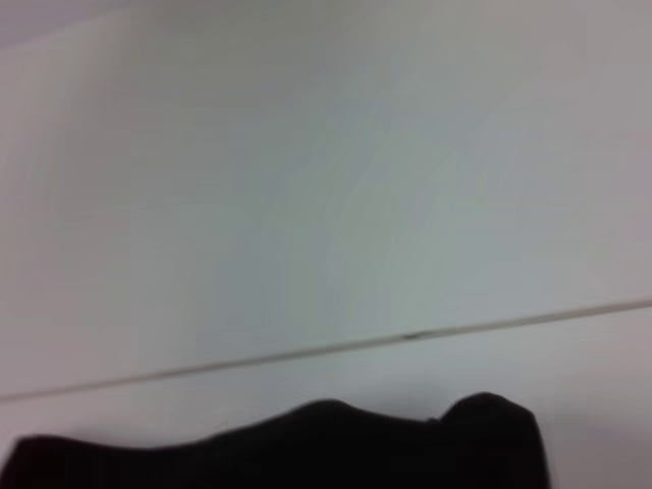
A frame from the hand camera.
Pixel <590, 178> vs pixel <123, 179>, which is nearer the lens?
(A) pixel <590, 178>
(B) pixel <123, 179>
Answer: (A) pixel <590, 178>
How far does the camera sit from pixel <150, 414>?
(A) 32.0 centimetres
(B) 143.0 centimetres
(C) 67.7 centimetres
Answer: (A) 32.0 centimetres
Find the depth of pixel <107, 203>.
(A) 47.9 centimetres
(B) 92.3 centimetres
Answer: (A) 47.9 centimetres
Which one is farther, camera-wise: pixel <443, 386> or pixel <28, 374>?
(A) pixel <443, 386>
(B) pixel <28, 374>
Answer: (B) pixel <28, 374>
